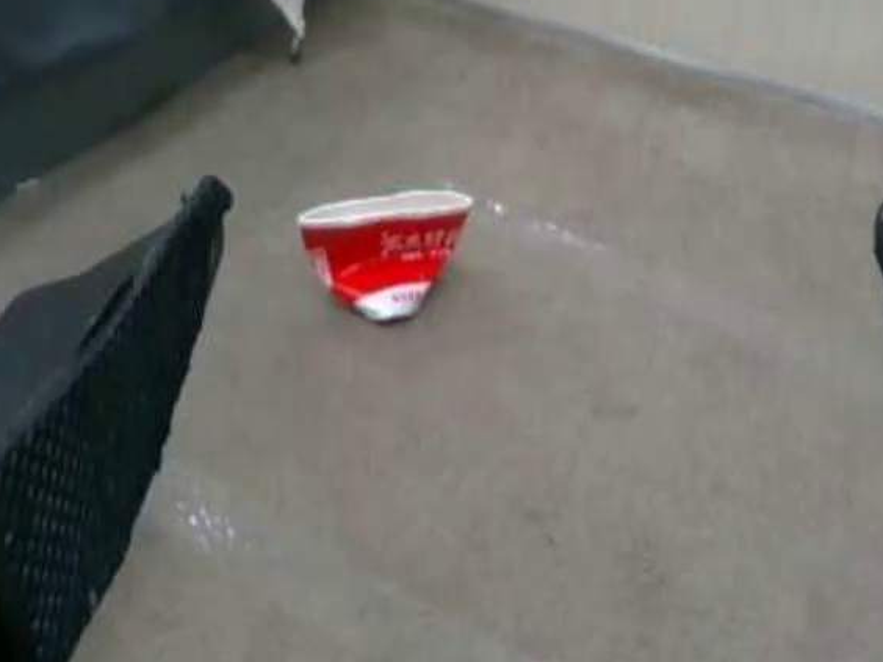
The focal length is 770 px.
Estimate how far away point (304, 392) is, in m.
0.660
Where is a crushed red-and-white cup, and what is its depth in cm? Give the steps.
Location: (385, 254)
Opposite edges: (317, 269), (455, 247)
Size in the image = √((455 − 317)² + (269 − 247)²) = 140 px
True size ≈ 13.2 cm
Distance = focal length × true size ÷ size in the image = 770 × 13.2 ÷ 140 = 72.6 cm
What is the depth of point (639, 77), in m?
1.131
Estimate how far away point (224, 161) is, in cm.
92.3
